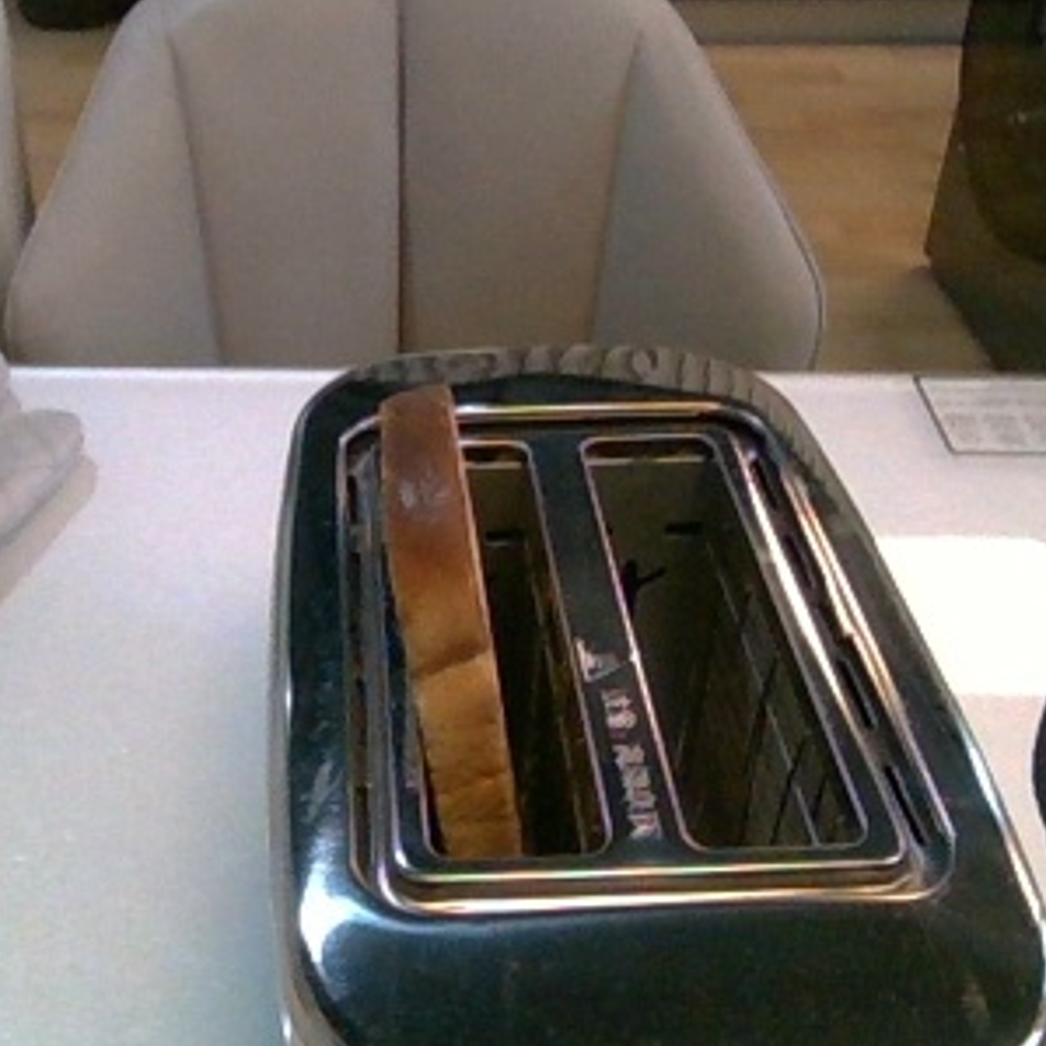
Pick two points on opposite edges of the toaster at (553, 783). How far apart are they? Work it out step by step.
Actual size: about 15.3 cm
Edge pixels: (271, 783), (995, 783)
Size in the image = 995 - 271 = 724 px
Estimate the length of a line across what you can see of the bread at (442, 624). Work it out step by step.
Actual size: about 1.9 cm
Edge pixels: (400, 630), (486, 618)
Size in the image = sqrt((486 - 400)^2 + (630 - 618)^2) = 87 px
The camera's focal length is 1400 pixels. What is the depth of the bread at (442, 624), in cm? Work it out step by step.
Distance = focal length * actual size / size in the image = 1400 * 1.9 / 87 = 30.6 cm
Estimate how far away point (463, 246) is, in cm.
91.2
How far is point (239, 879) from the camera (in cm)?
49.8
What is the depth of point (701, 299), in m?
0.86
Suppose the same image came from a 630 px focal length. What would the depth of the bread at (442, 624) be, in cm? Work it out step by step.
Distance = focal length * actual size / size in the image = 630 * 1.9 / 87 = 13.8 cm
